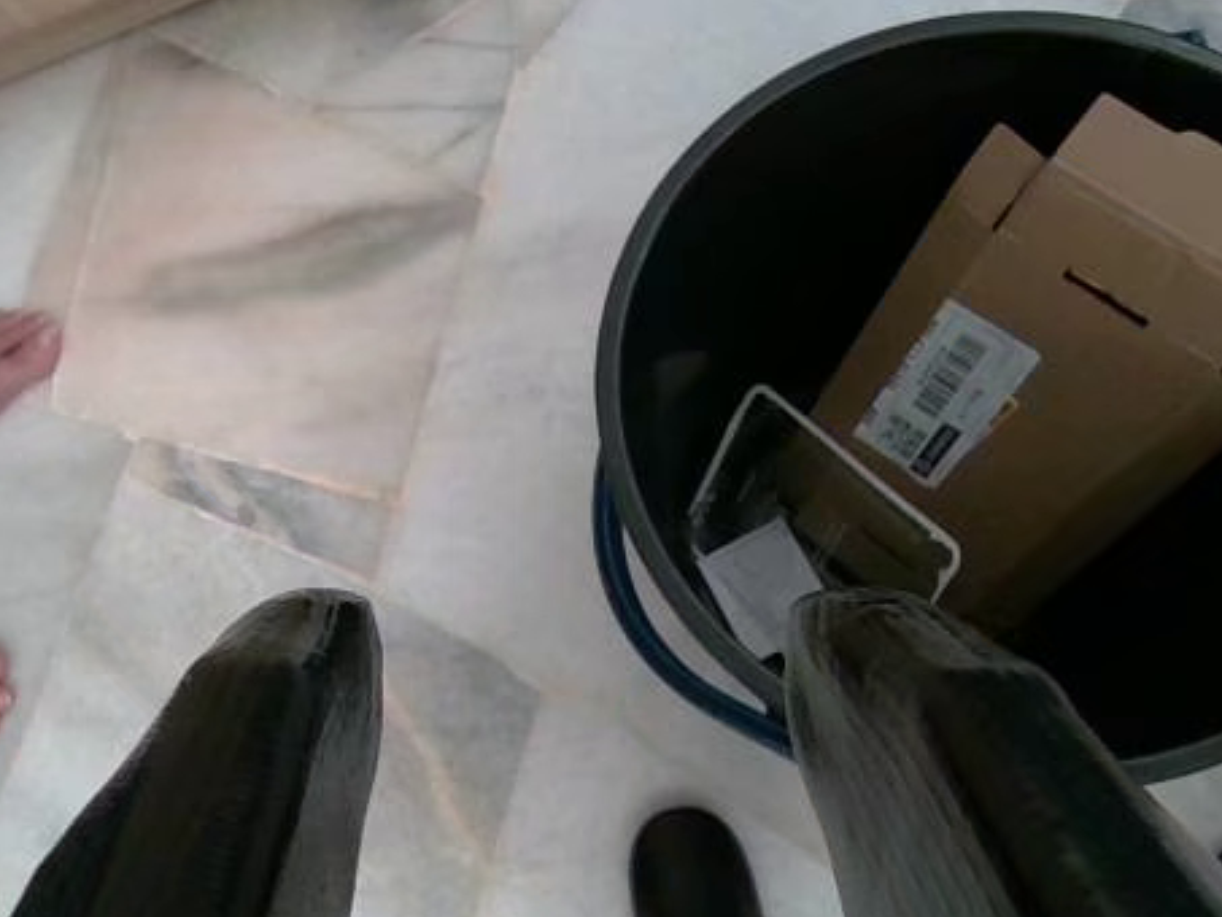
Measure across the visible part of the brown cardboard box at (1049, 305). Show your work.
Real span ≈ 16.4 cm
Edge pixels: (953, 188), (1188, 473)
Span in pixels = √((1188 − 953)² + (473 − 188)²) = 369 px
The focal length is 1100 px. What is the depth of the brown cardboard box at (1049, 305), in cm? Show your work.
Depth = focal length × real span / span in pixels = 1100 × 16.4 / 369 = 48.9 cm
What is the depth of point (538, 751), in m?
0.669
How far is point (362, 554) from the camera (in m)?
0.717
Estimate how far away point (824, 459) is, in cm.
60.9
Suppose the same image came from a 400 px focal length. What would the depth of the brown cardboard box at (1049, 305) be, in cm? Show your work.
Depth = focal length × real span / span in pixels = 400 × 16.4 / 369 = 17.8 cm
